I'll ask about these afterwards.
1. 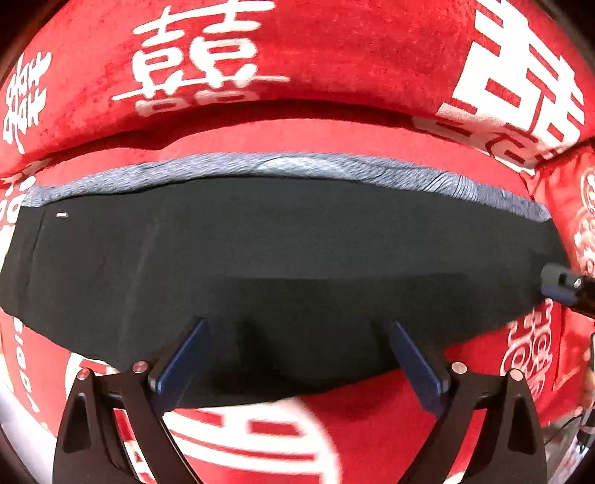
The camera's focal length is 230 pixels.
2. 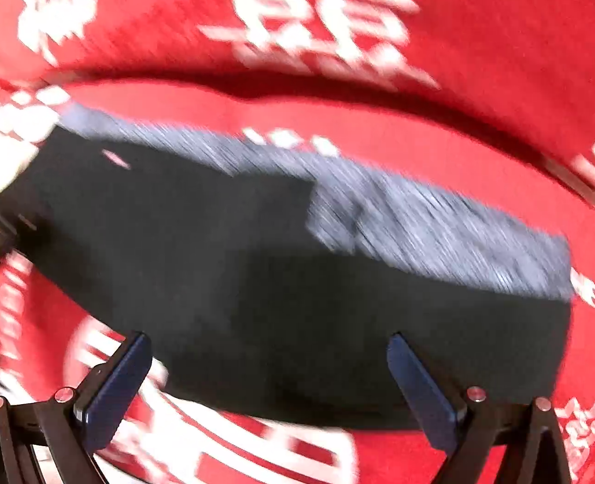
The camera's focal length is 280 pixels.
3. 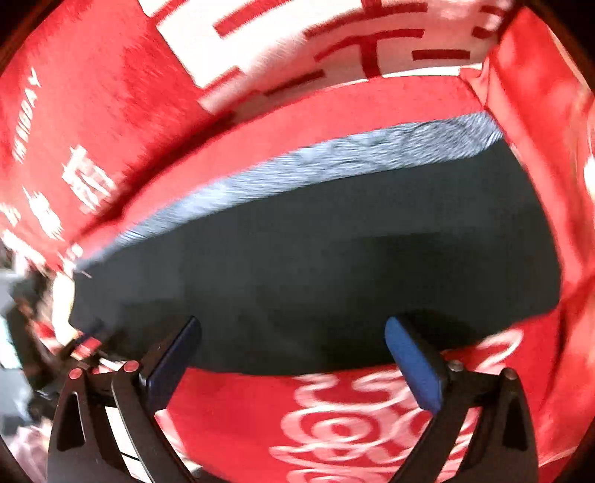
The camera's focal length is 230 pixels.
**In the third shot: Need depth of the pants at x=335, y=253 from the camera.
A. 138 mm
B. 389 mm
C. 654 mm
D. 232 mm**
A

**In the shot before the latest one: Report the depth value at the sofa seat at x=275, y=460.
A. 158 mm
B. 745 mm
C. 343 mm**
A

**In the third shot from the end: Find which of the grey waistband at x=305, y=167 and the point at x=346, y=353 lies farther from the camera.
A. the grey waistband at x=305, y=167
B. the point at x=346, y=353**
A

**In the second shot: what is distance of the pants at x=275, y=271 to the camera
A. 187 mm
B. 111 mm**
A

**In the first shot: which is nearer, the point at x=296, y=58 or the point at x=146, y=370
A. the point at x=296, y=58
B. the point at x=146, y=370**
B

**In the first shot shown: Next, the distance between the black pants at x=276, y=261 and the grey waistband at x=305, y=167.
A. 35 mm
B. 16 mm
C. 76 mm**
C

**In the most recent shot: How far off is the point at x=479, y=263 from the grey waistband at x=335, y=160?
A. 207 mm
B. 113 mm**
B

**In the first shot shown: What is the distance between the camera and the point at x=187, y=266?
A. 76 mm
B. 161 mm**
B

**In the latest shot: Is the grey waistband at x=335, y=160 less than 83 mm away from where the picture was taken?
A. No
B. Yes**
A

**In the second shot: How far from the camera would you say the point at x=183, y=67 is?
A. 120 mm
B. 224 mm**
B

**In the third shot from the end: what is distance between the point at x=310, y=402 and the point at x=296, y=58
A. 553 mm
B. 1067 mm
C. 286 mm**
C

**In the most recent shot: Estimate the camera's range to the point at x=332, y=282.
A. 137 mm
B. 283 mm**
A

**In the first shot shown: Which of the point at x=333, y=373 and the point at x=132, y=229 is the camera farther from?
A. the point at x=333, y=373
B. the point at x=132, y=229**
B

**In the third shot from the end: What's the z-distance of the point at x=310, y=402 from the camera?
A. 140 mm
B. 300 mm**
A

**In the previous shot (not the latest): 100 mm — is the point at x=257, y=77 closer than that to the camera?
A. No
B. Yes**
A

